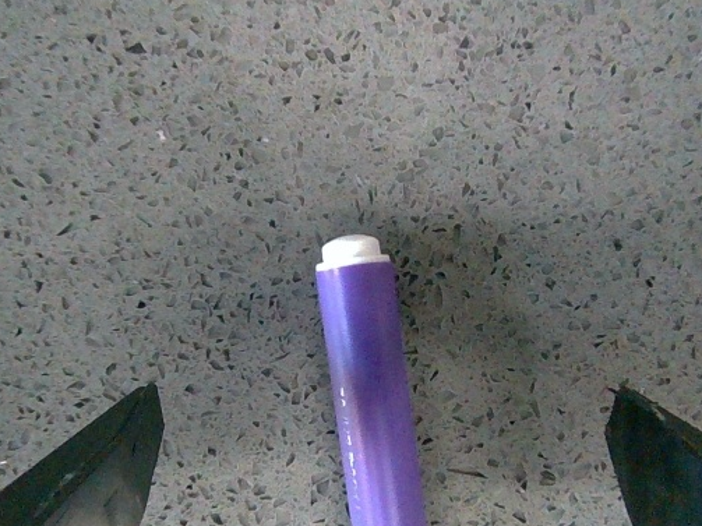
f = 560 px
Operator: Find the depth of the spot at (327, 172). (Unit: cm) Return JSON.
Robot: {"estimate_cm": 12.2}
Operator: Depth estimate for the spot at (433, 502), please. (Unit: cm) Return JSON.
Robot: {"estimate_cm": 11.7}
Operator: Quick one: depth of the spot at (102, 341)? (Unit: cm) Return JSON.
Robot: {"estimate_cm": 11.8}
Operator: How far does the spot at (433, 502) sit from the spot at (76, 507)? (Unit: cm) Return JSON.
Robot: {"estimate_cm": 7.5}
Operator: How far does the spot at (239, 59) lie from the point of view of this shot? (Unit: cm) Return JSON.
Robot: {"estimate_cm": 12.3}
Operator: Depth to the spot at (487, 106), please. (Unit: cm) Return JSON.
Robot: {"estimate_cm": 12.4}
